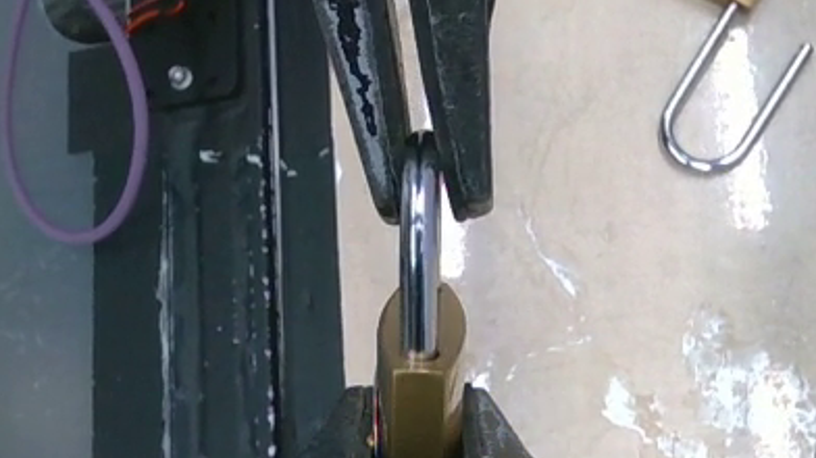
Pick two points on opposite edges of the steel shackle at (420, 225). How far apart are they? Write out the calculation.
Real size ≈ 2.9 cm
Opposite edges: (420, 132), (420, 354)
Size in pixels = 354 − 132 = 222 px
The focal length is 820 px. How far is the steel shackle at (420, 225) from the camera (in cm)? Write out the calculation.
Distance from the camera = focal length × real size ÷ size in pixels = 820 × 2.9 ÷ 222 = 10.7 cm
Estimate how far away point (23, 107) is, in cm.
50.7
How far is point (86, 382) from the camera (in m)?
0.468
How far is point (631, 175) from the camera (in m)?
0.408
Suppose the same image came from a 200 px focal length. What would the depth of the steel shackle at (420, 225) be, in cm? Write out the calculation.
Distance from the camera = focal length × real size ÷ size in pixels = 200 × 2.9 ÷ 222 = 2.6 cm
